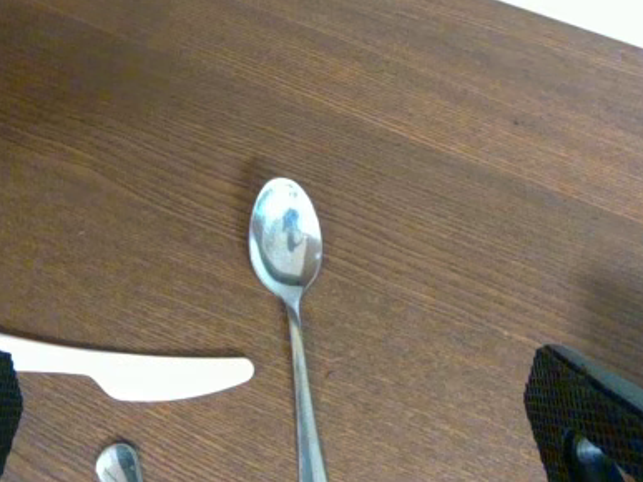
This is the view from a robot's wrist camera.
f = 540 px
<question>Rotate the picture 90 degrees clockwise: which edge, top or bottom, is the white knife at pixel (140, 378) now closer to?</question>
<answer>Top.</answer>
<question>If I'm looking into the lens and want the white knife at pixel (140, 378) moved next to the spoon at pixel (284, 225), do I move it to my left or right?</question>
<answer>Left.</answer>
